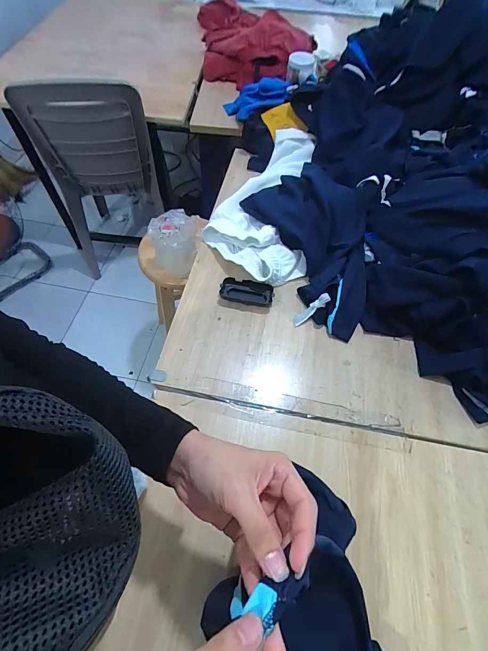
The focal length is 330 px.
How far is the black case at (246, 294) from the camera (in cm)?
71.0
